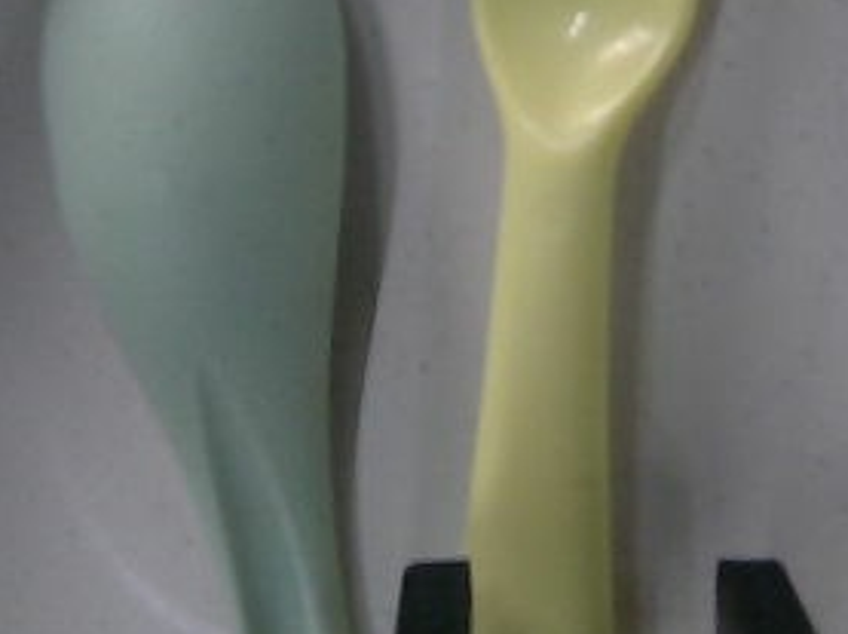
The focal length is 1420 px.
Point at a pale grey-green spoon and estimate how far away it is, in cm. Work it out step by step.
Pixel: (191, 139)
Edges: (95, 294), (340, 285)
Size in the image = sqrt((340 - 95)^2 + (294 - 285)^2) = 245 px
Physical size: about 2.7 cm
Distance = focal length * physical size / size in the image = 1420 * 2.7 / 245 = 15.6 cm
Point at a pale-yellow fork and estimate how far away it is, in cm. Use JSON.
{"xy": [561, 169], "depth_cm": 15.6}
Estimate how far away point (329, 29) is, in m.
0.159
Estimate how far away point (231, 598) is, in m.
0.167
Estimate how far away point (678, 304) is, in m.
0.162
